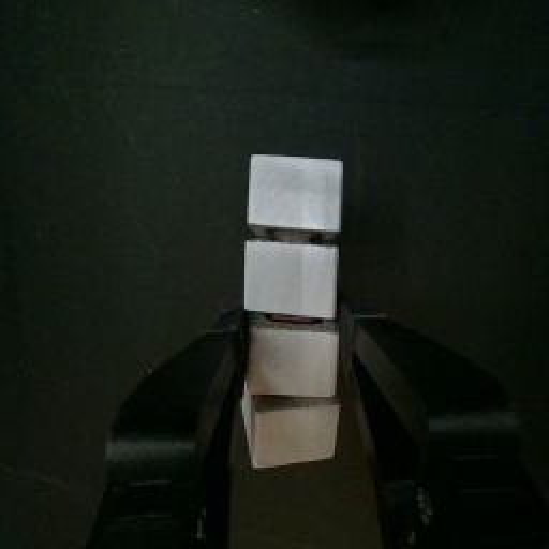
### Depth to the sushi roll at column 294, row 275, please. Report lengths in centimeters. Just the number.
12.1

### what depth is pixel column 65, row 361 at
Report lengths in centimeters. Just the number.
20.7

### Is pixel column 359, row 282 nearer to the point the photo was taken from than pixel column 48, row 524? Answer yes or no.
Yes.

